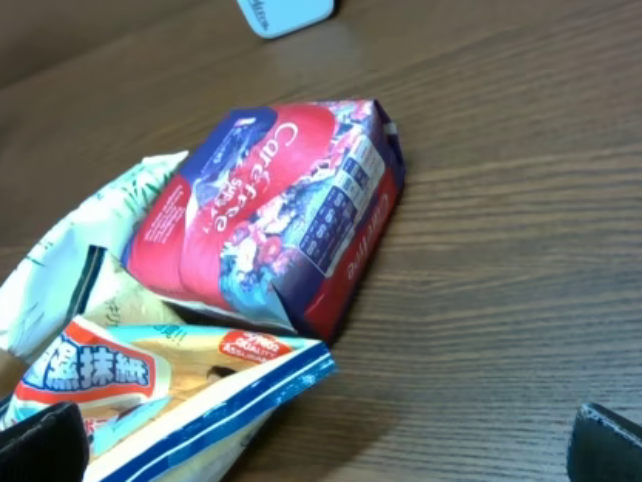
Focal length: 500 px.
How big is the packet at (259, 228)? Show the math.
Actual size ≈ 12.5 cm
Edge pixels: (219, 316), (318, 103)
Size in pixels = √((318 - 219)² + (316 - 103)²) = 235 px
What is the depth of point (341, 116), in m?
0.261
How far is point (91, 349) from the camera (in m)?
0.226
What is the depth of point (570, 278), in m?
0.217
